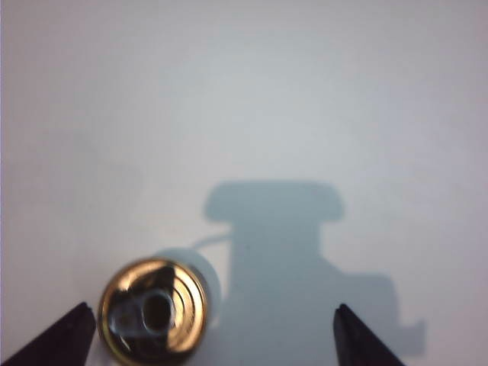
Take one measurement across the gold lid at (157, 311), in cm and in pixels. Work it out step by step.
Real size ≈ 5.6 cm
Edges: (98, 311), (206, 311)
Size in the image = 206 - 98 = 108 px
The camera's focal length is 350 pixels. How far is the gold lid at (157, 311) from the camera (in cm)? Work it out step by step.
Distance from the camera = focal length · real size / size in the image = 350 · 5.6 / 108 = 18.1 cm
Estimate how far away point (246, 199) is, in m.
0.234
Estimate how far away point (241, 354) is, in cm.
21.3
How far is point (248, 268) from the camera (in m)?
0.224
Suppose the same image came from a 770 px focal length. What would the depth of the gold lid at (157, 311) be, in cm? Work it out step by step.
Distance from the camera = focal length · real size / size in the image = 770 · 5.6 / 108 = 39.9 cm
